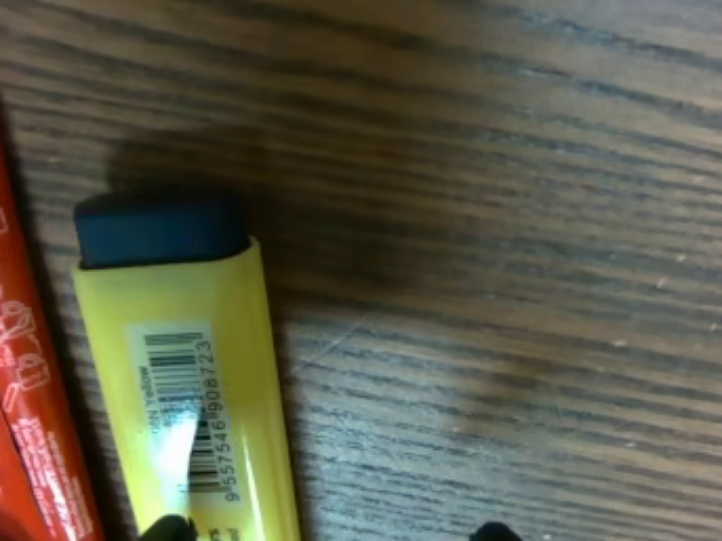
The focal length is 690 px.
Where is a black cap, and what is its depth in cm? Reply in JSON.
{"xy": [146, 232], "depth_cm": 9.0}
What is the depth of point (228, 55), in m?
0.092
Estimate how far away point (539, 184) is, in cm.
9.5
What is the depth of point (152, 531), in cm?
8.5
